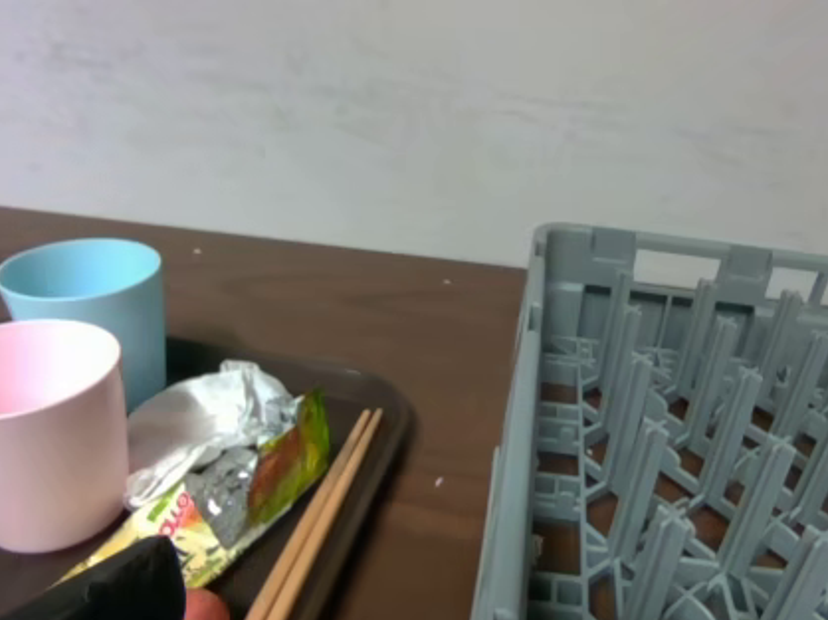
If you stood beside the camera facing the same way as the lens, which side is the light-blue cup seen at [86, 280] on, left or right?
Left.
Swinging the camera right or left would put the pinkish-white plastic cup seen at [10, 395] farther from the centre of view. Which is it?
Right.
Is a right pan the correct fix for the light-blue cup seen at [86, 280] being off-centre?
No.
Which is nearer to bumping into the top border of the picture: the light-blue cup seen at [86, 280] or the pinkish-white plastic cup seen at [10, 395]?
The light-blue cup.
